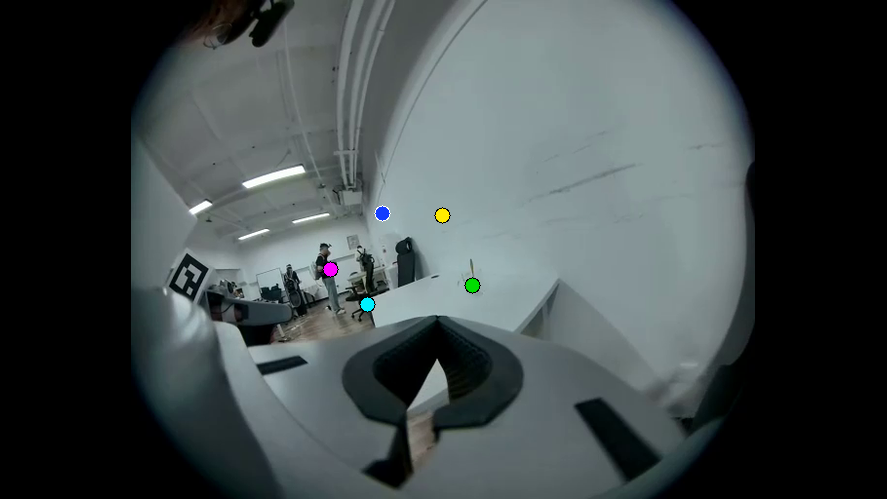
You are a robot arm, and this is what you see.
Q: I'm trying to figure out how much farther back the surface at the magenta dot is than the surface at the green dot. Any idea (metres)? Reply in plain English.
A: Just about 2.70 metres.
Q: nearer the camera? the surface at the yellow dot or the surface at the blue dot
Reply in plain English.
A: The surface at the yellow dot is nearer.
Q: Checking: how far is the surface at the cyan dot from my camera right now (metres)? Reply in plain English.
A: Its depth is about 2.82 metres.
